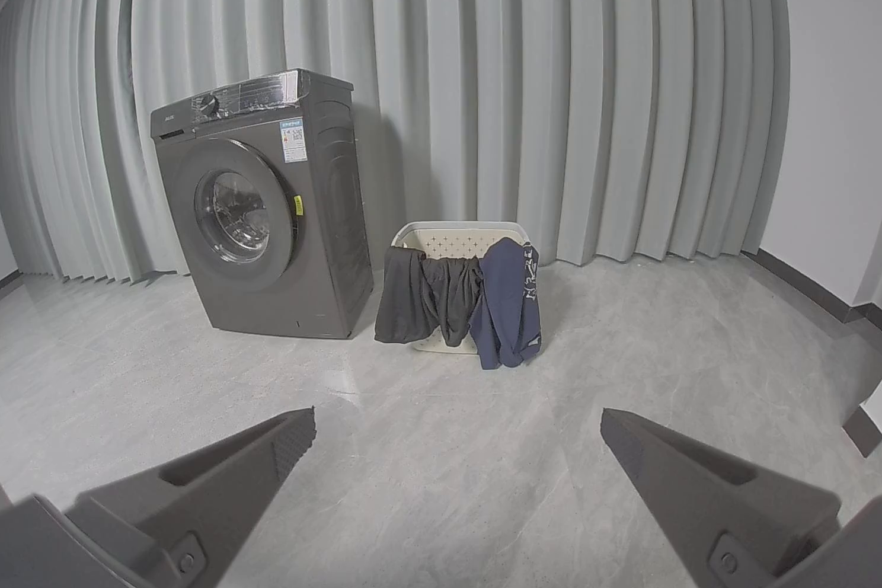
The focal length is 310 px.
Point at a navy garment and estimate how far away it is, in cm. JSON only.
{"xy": [507, 299], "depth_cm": 77.1}
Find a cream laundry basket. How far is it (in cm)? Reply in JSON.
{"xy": [462, 239], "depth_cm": 102.7}
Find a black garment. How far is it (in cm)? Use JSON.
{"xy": [419, 295], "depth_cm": 79.7}
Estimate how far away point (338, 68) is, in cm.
108.0
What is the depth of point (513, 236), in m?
0.984
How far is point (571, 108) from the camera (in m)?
1.196
